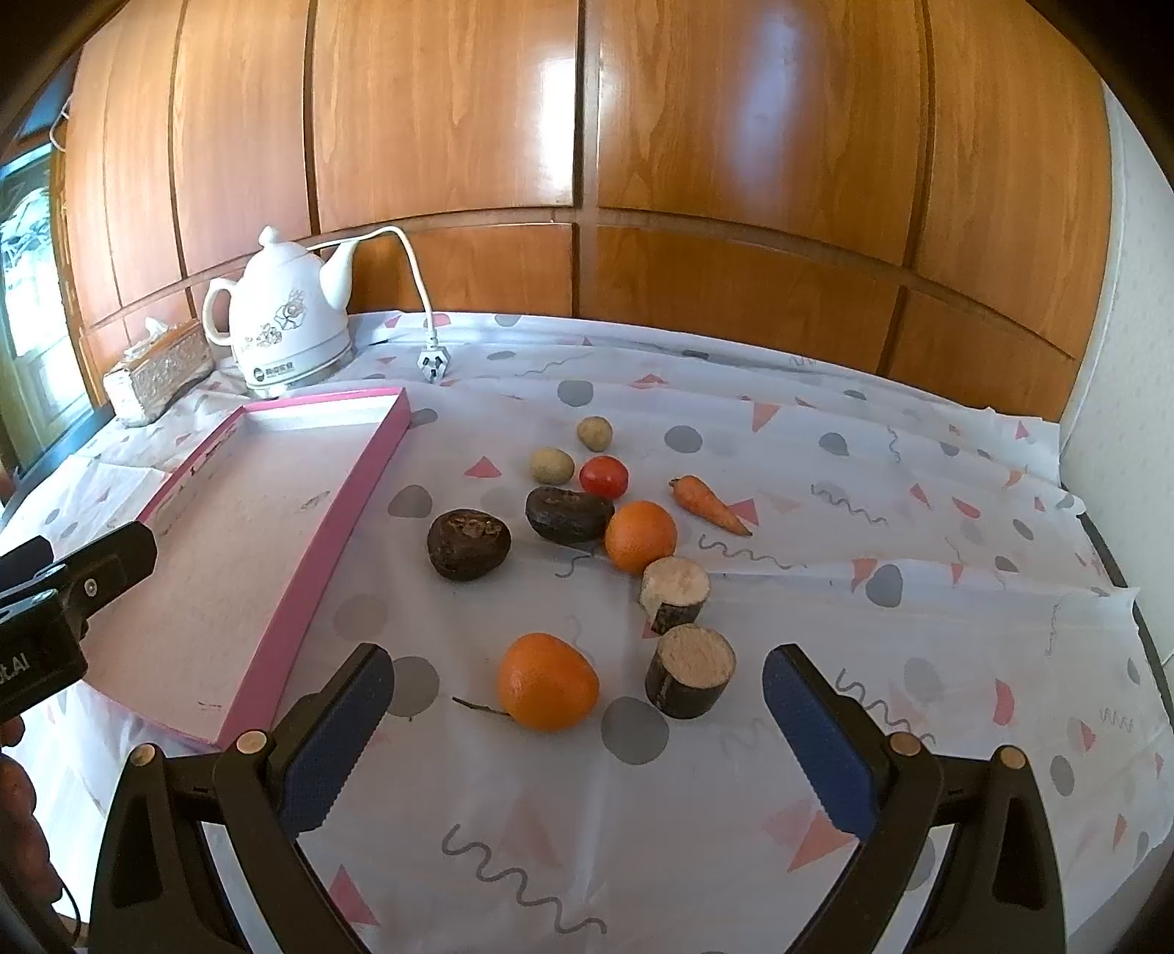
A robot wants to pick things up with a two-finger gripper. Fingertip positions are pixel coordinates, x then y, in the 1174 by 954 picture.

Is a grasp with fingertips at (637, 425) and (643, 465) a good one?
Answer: No

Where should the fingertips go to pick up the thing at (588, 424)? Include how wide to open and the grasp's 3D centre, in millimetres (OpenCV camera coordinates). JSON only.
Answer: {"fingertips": [[563, 433], [624, 450]], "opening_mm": 49, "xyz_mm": [13, -52, 334]}

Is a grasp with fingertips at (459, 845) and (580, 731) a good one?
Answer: No

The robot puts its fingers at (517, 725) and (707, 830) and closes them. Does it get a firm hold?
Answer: No

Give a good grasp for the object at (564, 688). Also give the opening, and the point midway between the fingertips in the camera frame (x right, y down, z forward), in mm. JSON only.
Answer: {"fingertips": [[473, 697], [621, 694]], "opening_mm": 62, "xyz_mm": [-12, 77, 176]}

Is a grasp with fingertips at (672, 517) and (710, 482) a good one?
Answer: Yes

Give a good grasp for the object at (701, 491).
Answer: [[671, 517], [718, 488]]

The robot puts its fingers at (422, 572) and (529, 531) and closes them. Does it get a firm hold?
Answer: No

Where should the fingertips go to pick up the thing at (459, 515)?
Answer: [[464, 506], [483, 608]]

